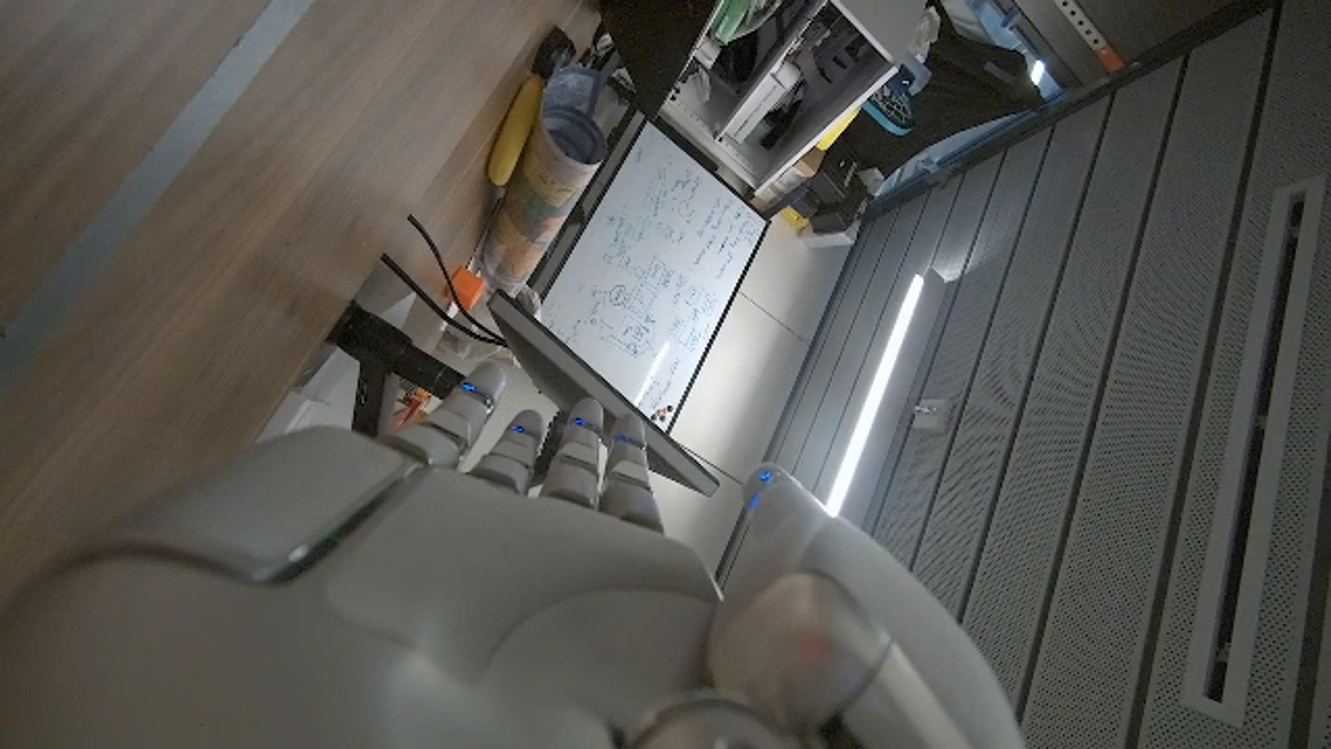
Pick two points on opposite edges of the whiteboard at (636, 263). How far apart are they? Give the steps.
Physical size: about 73.0 cm
Opposite edges: (583, 233), (722, 313)
Size in pixels = sqrt((722 - 583)^2 + (313 - 233)^2) = 160 px
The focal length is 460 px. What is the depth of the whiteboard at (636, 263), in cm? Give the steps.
Depth = focal length * physical size / size in pixels = 460 * 73.0 / 160 = 209.9 cm
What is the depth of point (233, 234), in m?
0.253
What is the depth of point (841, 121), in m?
1.845
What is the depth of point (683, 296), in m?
2.147
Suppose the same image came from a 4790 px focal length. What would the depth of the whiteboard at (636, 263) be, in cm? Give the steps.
Depth = focal length * physical size / size in pixels = 4790 * 73.0 / 160 = 2185.4 cm
